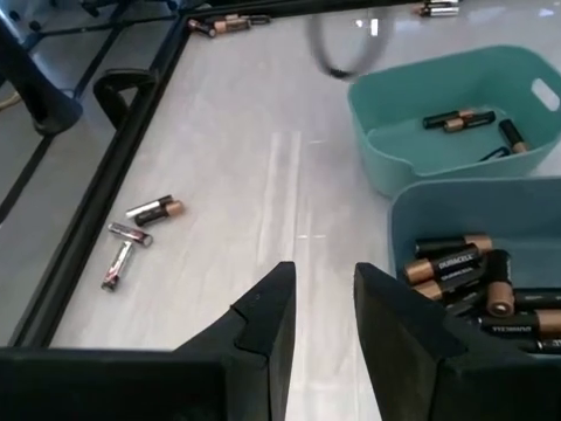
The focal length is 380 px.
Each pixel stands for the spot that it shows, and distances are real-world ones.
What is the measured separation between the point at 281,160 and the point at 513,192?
194 mm

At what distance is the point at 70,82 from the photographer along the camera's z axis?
7.273ft

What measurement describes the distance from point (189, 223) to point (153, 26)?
2.592 meters

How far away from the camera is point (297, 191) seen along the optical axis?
0.336 m

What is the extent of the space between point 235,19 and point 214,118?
19.0 cm

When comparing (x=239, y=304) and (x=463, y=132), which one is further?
(x=463, y=132)

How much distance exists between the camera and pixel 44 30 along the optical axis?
2.710m

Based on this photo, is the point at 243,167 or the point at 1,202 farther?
the point at 1,202

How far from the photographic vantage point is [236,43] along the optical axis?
0.501m

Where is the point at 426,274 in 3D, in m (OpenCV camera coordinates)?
(0.097, 0.043, 0.253)

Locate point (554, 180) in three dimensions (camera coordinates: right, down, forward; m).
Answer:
(0.168, -0.018, 0.230)

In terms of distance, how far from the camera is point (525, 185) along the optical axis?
0.771 ft

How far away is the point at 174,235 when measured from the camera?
328mm

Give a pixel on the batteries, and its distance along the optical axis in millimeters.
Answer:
(485, 297), 237 millimeters

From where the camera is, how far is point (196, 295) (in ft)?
0.956

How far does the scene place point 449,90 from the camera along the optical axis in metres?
0.344

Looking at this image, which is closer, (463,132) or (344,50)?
(463,132)

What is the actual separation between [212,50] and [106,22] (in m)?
2.602
